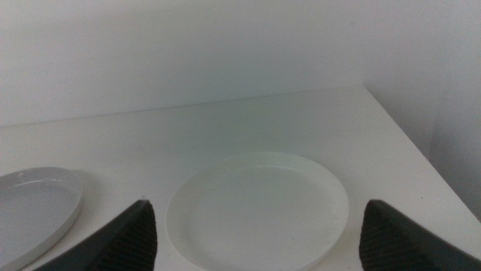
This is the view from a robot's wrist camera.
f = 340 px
What's the forward offset of the white bowl at pixel <257, 208> from the fingertips along the tool axis? Report lengths in cm. A rough figure will do. Number only.
=> 22
